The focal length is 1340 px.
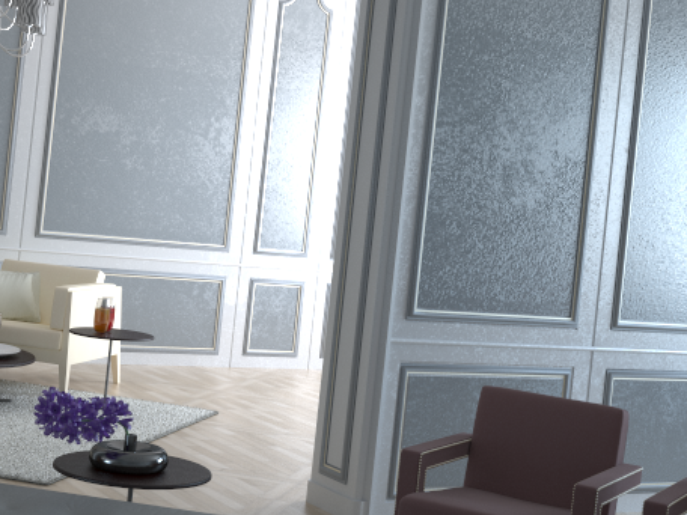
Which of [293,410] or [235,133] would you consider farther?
[235,133]

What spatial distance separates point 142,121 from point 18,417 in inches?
103

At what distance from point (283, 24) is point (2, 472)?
440cm

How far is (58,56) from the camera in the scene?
25.6 feet

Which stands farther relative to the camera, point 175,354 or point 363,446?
point 175,354

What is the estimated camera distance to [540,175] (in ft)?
16.8

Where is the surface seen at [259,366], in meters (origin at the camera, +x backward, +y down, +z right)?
(-8.75, 0.71, -0.55)

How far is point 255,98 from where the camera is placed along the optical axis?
28.0 ft

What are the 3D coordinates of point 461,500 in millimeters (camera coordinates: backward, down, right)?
(-3698, 663, 322)

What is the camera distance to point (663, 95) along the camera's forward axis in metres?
5.44

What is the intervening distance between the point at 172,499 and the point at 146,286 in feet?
11.5

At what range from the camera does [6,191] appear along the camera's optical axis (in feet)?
25.3

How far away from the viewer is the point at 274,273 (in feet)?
28.7

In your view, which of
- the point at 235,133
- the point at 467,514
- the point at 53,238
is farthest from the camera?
the point at 235,133

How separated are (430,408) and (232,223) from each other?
12.5ft

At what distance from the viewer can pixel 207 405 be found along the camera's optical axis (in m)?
7.03

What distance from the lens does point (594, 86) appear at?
5.24m

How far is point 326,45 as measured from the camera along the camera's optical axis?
8.78 meters

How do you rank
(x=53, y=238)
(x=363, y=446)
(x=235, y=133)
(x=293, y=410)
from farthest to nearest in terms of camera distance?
1. (x=235, y=133)
2. (x=53, y=238)
3. (x=293, y=410)
4. (x=363, y=446)

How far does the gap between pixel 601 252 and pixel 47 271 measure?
338cm

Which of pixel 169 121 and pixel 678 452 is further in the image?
pixel 169 121

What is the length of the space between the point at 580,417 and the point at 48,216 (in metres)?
4.68

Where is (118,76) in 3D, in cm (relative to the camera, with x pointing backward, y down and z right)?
(-804, -110, -137)
